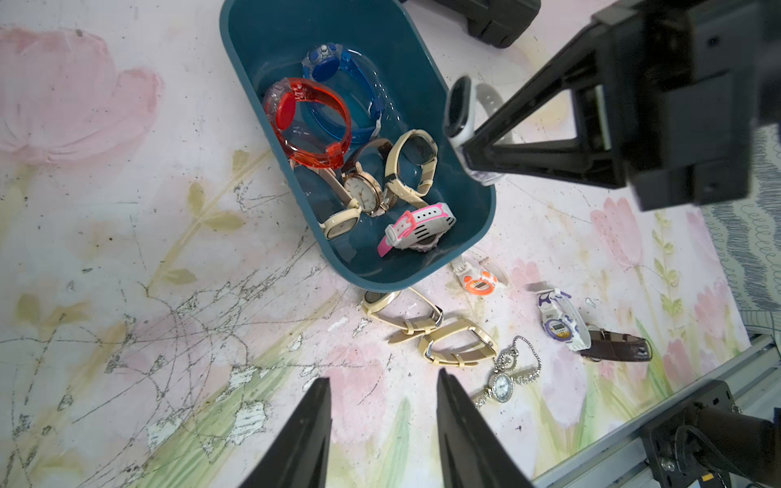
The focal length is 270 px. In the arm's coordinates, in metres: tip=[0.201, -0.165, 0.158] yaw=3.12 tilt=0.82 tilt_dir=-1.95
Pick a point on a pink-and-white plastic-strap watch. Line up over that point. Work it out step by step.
Pink-and-white plastic-strap watch: pixel (421, 224)
Where the gripper would land: (323, 352)
Gap right in the picture: about 0.072 m
Gap up in the picture: about 0.099 m
Picture right, in the arm's axes = (cos(yaw), sin(yaw)) = (cos(3.12), sin(3.12)) = (-1.000, 0.022)
Picture up, in the arm's axes = (-sin(yaw), cos(yaw)) = (-0.022, -1.000)
Move = gap right * picture right + gap up * picture up = 0.072 * (-1.000, 0.022) + 0.099 * (-0.022, -1.000) = (-0.074, -0.097) m
New position = tip + move = (0.201, -0.165) + (-0.074, -0.097) = (0.127, -0.262) m
Length of the move = sqrt((-0.074)^2 + (-0.097)^2) = 0.122 m
Lined up already (within 0.02 m)? 0.122 >= 0.02, so no
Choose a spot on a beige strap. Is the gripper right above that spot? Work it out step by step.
Beige strap: pixel (465, 360)
Where the gripper would land: (323, 352)
Gap right in the picture: about 0.127 m
Gap up in the picture: about -0.009 m
Picture right, in the arm's axes = (cos(yaw), sin(yaw)) = (cos(3.12), sin(3.12)) = (-1.000, 0.022)
Picture up, in the arm's axes = (-sin(yaw), cos(yaw)) = (-0.022, -1.000)
Move = gap right * picture right + gap up * picture up = 0.127 * (-1.000, 0.022) + (-0.009) * (-0.022, -1.000) = (-0.127, 0.012) m
New position = tip + move = (0.201, -0.165) + (-0.127, 0.012) = (0.074, -0.153) m
Length of the move = sqrt((-0.127)^2 + 0.012^2) = 0.128 m
Lined up (within 0.02 m)? 0.128 >= 0.02, so no
